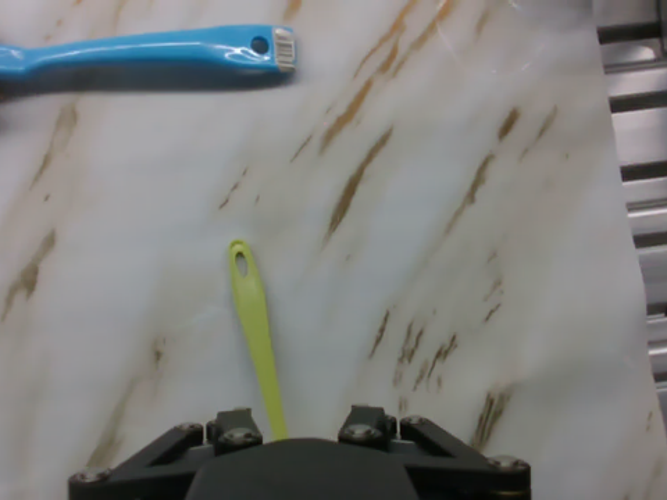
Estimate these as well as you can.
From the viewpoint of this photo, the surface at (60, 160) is 33.7cm away.
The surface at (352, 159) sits 34.9cm from the camera.
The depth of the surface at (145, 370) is 34.2cm.
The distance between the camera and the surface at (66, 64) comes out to 32.2cm.
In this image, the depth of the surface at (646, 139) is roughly 36.2cm.
